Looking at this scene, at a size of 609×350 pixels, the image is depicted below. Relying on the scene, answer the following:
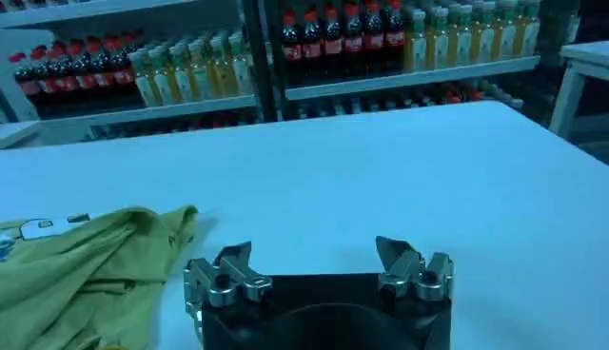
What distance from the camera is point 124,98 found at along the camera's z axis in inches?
47.20
